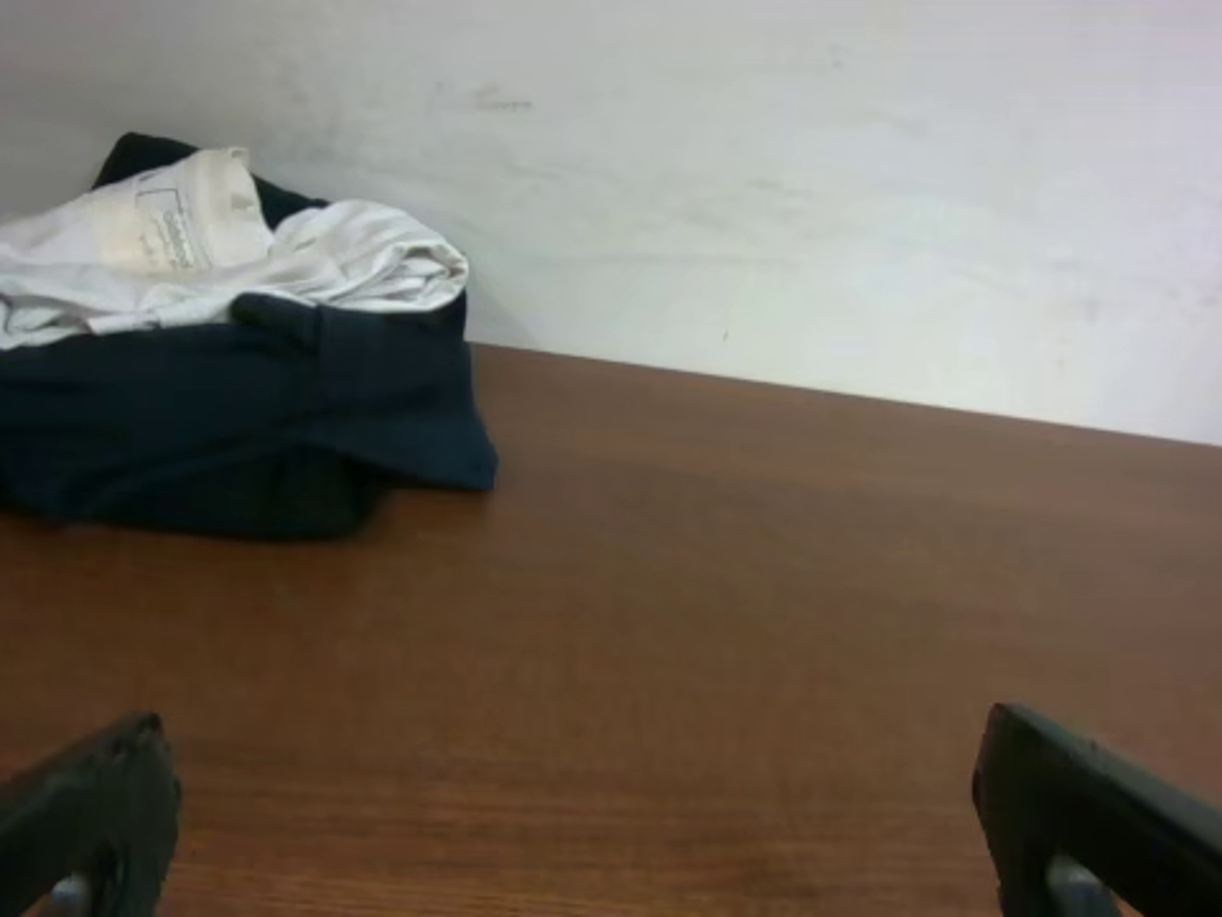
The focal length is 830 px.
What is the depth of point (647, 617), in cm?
37.8
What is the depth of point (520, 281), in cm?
60.6
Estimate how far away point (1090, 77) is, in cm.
54.3
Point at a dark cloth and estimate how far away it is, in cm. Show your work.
Location: (238, 431)
Edge pixels: (131, 332), (131, 526)
Span in pixels = 526 - 332 = 194 px
True span ≈ 9.0 cm
Depth = focal length · true span / span in pixels = 830 · 9.0 / 194 = 38.5 cm
